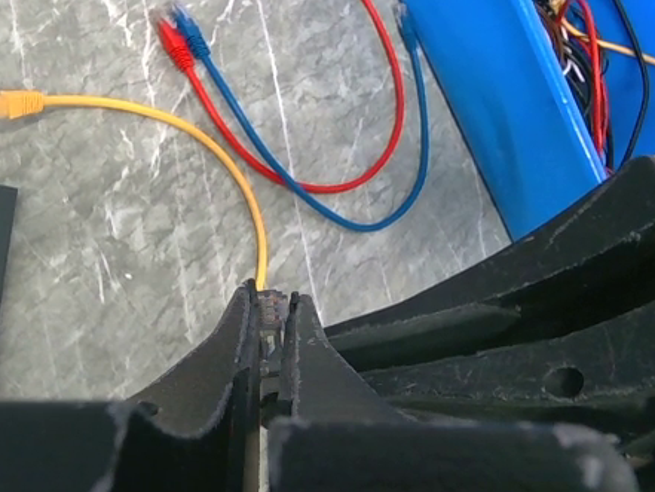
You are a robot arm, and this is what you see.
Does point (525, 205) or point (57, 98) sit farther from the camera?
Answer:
point (525, 205)
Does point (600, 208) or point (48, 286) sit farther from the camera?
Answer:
point (48, 286)
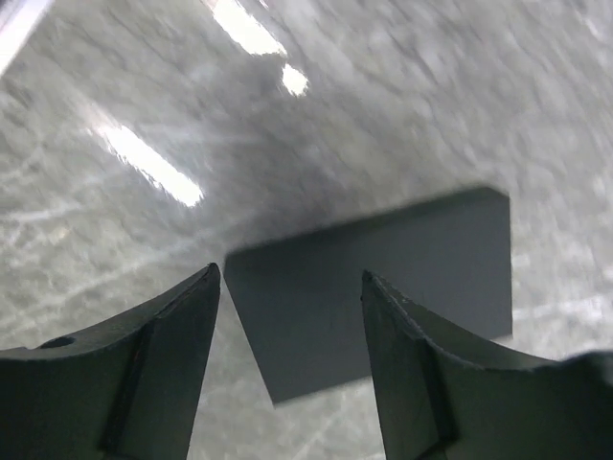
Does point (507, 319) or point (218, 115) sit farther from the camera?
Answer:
point (507, 319)
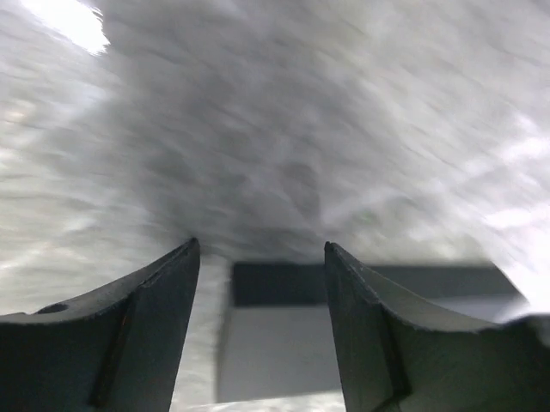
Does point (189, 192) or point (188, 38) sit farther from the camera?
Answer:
point (189, 192)
